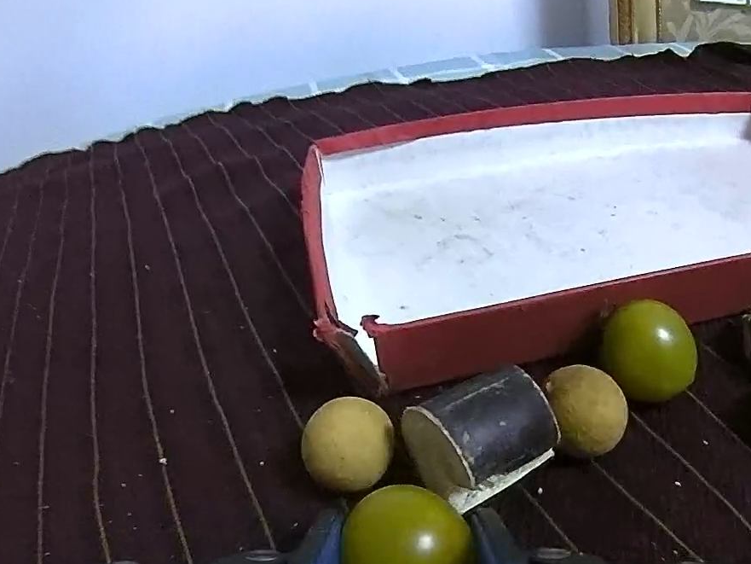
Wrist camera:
**Question:** Not the length, the width: how wide is the small yellow fruit at pixel <349, 438> (mm)?
**Answer:** 27 mm

**Question:** I need to know which is nearer the camera, the green fruit at pixel <405, 545> or the small yellow fruit at pixel <349, 438>.
**Answer:** The green fruit

**Question:** How long would a straight line from the green fruit at pixel <405, 545> to the small yellow fruit at pixel <349, 438> be (mm)?
**Answer:** 55 mm

